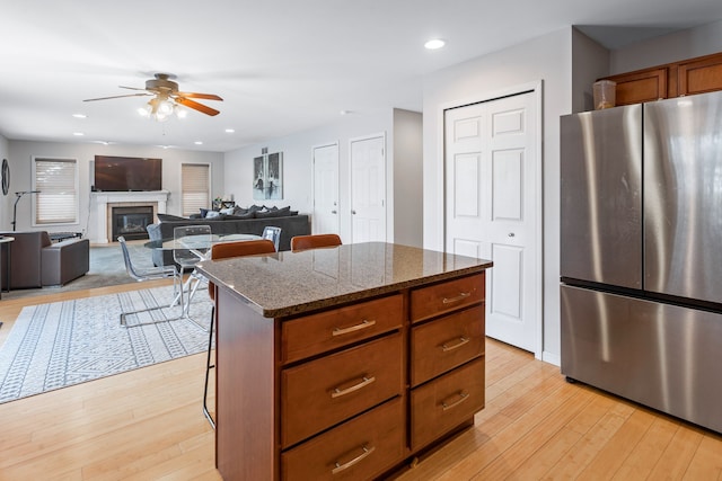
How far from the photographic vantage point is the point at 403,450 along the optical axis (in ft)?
5.34

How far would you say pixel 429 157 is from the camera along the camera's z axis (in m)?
3.87

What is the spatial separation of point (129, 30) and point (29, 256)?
359cm

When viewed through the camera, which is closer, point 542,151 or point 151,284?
point 542,151

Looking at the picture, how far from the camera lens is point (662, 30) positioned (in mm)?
2902

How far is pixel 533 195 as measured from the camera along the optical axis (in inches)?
119

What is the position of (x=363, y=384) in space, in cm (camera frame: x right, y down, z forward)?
(1, 53, 142)

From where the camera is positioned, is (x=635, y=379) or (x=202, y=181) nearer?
(x=635, y=379)

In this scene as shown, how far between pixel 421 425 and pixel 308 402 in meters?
0.66

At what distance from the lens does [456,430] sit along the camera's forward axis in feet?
6.60

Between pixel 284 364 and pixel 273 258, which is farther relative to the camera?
pixel 273 258

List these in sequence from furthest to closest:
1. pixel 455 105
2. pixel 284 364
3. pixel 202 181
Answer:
pixel 202 181 > pixel 455 105 > pixel 284 364

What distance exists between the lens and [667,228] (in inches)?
84.0

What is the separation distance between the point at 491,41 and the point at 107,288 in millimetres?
5253

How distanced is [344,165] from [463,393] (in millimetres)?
4985

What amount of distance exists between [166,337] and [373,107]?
3924 mm

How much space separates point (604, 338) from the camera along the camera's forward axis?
7.91 feet

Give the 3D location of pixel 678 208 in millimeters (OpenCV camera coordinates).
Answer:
(1706, -170, 2090)

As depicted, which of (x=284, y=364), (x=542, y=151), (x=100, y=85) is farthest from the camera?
(x=100, y=85)

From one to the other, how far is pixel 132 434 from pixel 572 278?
2749 millimetres

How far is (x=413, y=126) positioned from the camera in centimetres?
574

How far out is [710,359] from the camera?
201cm

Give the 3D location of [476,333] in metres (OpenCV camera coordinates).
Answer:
(0.58, 0.47, 1.94)
